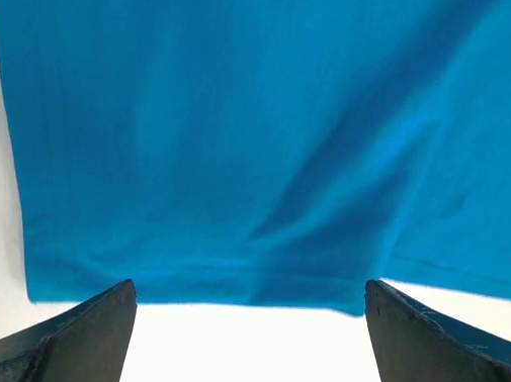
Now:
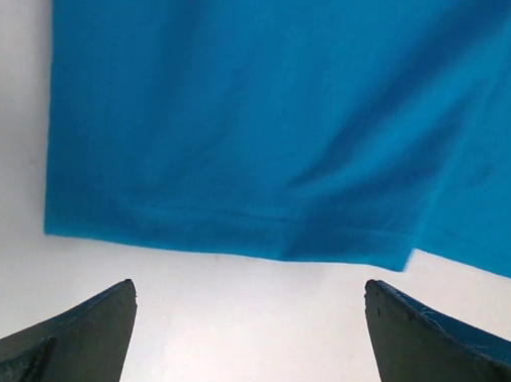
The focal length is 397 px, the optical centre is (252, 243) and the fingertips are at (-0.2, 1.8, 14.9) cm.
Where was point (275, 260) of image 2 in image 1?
[244, 306]
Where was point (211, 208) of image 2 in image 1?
[177, 266]
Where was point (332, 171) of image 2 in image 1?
[286, 223]
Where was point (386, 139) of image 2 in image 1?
[336, 190]
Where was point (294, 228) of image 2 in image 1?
[258, 277]
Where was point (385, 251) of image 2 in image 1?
[346, 294]
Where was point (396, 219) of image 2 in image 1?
[351, 266]
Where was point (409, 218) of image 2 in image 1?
[363, 265]
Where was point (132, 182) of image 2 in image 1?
[101, 250]
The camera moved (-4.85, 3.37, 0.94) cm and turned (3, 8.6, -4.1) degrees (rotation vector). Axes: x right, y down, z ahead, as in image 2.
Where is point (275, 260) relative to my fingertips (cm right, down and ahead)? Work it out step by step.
Match in image 1: (244, 306)
Lens distortion: small
Without the rotation = (244, 306) rotated by (-3, -8.6, 4.1) degrees = (178, 326)
Parallax in x = 178 - 275 = -97 px
Pixels from centre = 178 - 252 = -74 px
Depth = (focal length × move right - pixels from centre × move ahead) / parallax = (397 × (-4.85) - (-74) × 0.94) / (-97) = (-1925.45 - (-69.56)) / (-97) = -1855.89 / (-97) = 19.1 cm
Right of the camera = (x - centre x) × depth / focal length = (275 - 252) × 19.1 / 397 = 1.1 cm
Down from the camera = (y - centre y) × depth / focal length = (260 - 243) × 19.1 / 397 = 0.8 cm
Offset = (right, down, depth) - fingertips = (1.1, 0.8, 19.1) - (-0.2, 1.8, 14.9) = (1.3, -1.0, 4.2) cm
Would closing now pinch that exact spot? no
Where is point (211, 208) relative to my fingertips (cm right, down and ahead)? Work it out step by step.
Match in image 1: (177, 266)
Lens distortion: small
Without the rotation = (177, 266) rotated by (-3, -8.6, 4.1) degrees = (110, 280)
Parallax in x = 110 - 211 = -101 px
Pixels from centre = 110 - 252 = -142 px
Depth = (focal length × move right - pixels from centre × move ahead) / parallax = (397 × (-4.85) - (-142) × 0.94) / (-101) = (-1925.45 - (-133.48)) / (-101) = -1791.97 / (-101) = 17.7 cm
Right of the camera = (x - centre x) × depth / focal length = (211 - 252) × 17.7 / 397 = -1.8 cm
Down from the camera = (y - centre y) × depth / focal length = (208 - 243) × 17.7 / 397 = -1.6 cm
Offset = (right, down, depth) - fingertips = (-1.8, -1.6, 17.7) - (-0.2, 1.8, 14.9) = (-1.6, -3.4, 2.8) cm
Would closing now pinch that exact spot? no
